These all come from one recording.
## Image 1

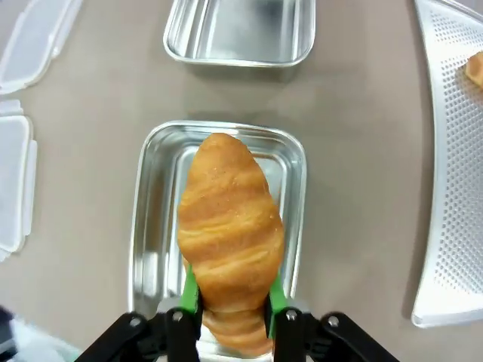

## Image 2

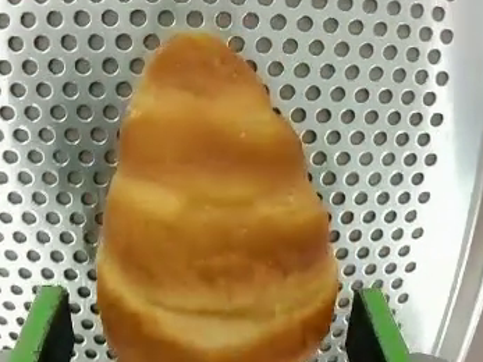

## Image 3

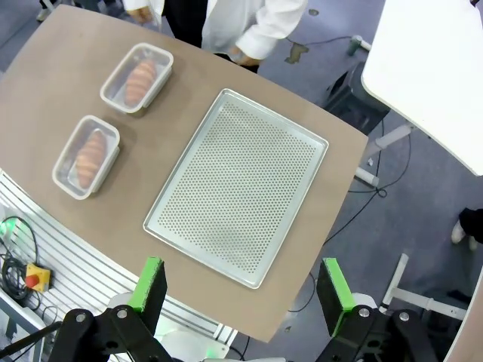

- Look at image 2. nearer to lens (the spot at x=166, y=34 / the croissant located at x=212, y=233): The croissant located at x=212, y=233
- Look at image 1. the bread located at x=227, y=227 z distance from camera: 11.3 centimetres
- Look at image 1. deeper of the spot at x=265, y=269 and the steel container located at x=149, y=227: The steel container located at x=149, y=227
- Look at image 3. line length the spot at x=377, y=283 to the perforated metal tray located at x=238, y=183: 140.0 centimetres
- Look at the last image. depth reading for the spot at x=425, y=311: 140.3 centimetres
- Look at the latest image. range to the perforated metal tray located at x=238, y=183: 64.7 centimetres
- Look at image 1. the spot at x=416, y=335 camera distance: 22.9 centimetres
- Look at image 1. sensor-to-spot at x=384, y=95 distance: 22.7 centimetres
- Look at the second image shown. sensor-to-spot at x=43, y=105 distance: 14.3 centimetres
